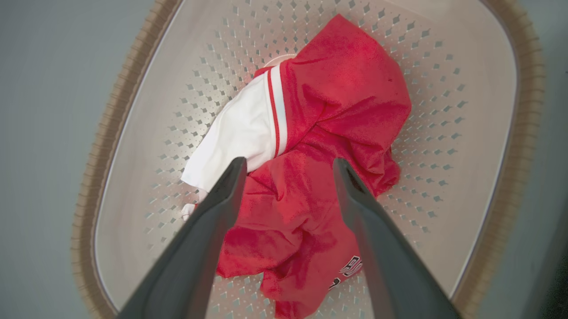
### Taking the surface at (105, 282) as the reference, how far behind it is the surface at (238, 21) in depth? Roughly is fine.
5 cm.

### Please tell me the depth of the surface at (487, 119) as seen from the camera. Roughly is fine.
15 cm.

### Of the surface at (223, 99) and the surface at (449, 155), which one is farther from the camera?
The surface at (223, 99).

### Farther one, the surface at (402, 93) or the surface at (494, 199)?
The surface at (402, 93).

### What's the 3D distance the surface at (487, 119) to the surface at (449, 155)? Roughly is fine.
4 cm.

### Can you measure the surface at (402, 93) to the surface at (105, 282)? Roughly is fine.
27 cm.

